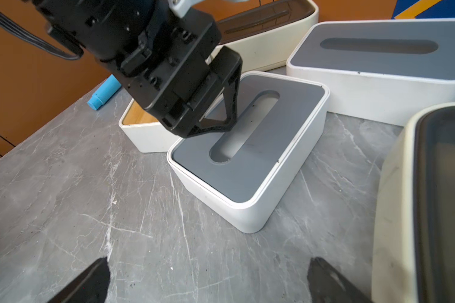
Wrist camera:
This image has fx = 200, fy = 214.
How big a vertical shift, in the gripper frame, aims the gripper at the dark brown lid at 258,20 in mm? A rough figure will do. Reply in plain English.
I'd say 127 mm up.
Would the hand remain short of the dark brown lid at 258,20 following a 250 mm forward move along its axis? True or false?
true
From the jaws, how far left or right is the dark brown lid at 258,20 in mm? A rough figure will do. Reply in plain English.
89 mm to the right, roughly.
